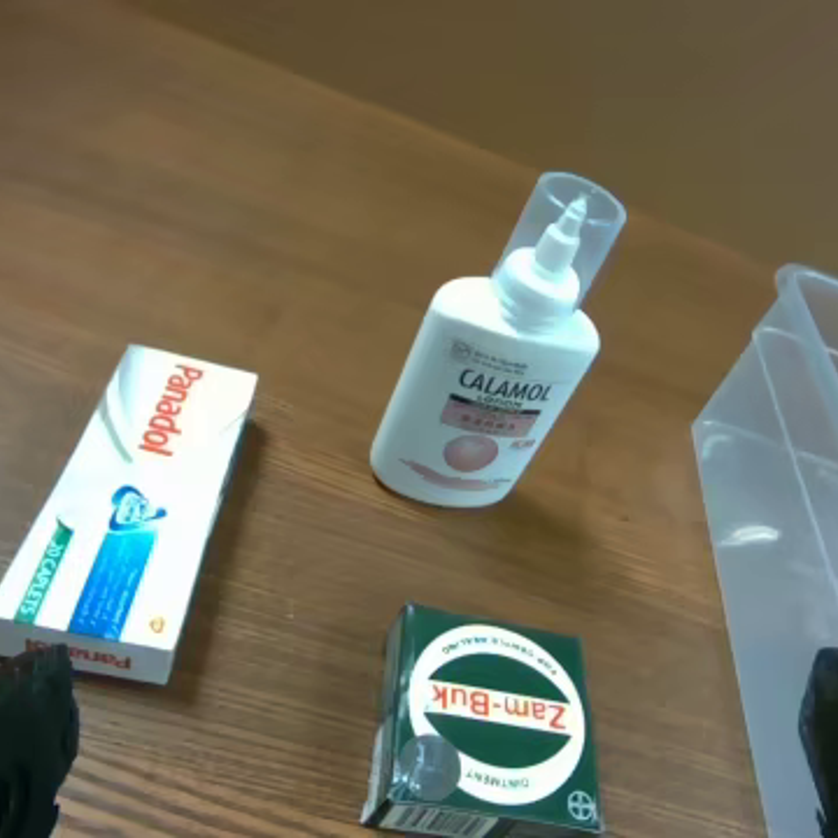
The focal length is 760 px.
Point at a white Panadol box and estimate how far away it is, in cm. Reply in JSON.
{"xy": [94, 594], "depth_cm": 21.4}
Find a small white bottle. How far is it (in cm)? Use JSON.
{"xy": [501, 357], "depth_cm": 25.4}
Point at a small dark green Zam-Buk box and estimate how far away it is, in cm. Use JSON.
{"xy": [485, 748], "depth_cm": 21.8}
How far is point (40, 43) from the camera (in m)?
0.479
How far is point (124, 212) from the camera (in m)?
0.383
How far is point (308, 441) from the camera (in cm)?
31.5
